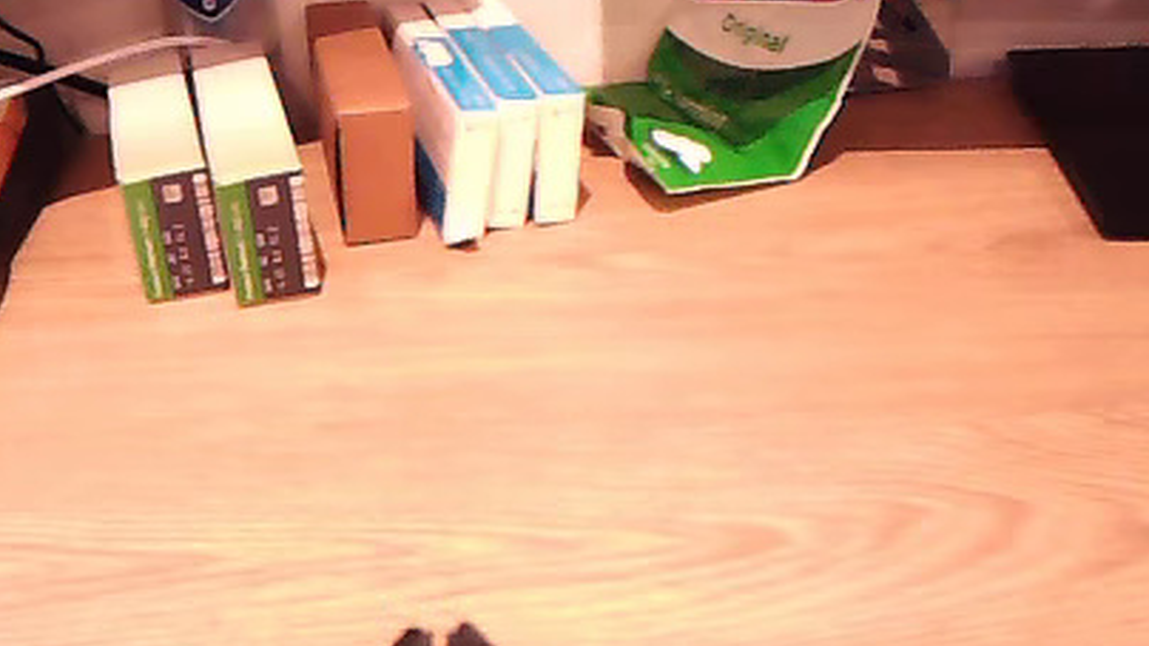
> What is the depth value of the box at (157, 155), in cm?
It's roughly 46.4 centimeters from the lens.
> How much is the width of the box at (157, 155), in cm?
Around 3.0 centimeters, I'd say.
